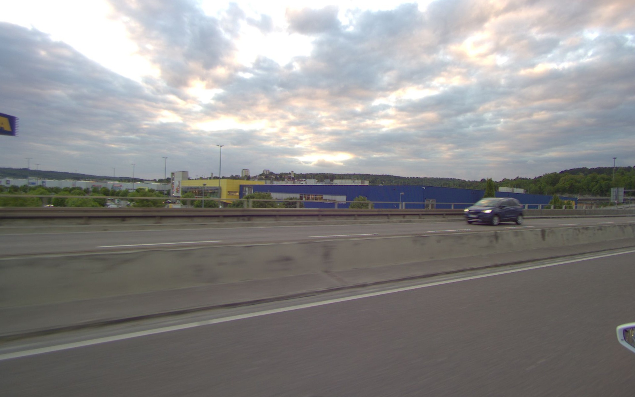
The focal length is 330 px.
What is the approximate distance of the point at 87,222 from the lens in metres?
11.9

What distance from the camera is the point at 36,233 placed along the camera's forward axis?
34.7 ft

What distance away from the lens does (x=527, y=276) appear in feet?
21.9

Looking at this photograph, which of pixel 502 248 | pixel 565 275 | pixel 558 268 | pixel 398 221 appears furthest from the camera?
pixel 398 221

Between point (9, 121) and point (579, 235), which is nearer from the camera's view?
point (579, 235)

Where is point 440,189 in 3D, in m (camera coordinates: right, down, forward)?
(28.77, -2.73, 77.61)

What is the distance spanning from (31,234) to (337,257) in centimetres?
1011

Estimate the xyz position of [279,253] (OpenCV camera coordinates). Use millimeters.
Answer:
(-697, 887, 5666)

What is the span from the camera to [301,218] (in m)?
16.4

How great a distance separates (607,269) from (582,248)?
348 cm

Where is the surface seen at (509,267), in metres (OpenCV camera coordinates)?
(4.41, 1.49, 7.57)

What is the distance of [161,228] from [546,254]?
42.5 feet

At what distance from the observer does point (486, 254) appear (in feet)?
28.0

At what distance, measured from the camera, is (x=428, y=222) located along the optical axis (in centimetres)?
2016

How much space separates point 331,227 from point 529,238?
26.2ft

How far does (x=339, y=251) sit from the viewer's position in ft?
20.6

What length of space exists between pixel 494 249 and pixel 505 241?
64 centimetres

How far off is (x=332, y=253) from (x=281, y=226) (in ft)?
29.1

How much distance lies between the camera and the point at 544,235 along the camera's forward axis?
10338 millimetres

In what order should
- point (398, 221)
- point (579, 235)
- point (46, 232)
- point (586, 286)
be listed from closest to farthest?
point (586, 286), point (46, 232), point (579, 235), point (398, 221)

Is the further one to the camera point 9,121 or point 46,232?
point 9,121

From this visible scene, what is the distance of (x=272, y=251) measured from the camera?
221 inches
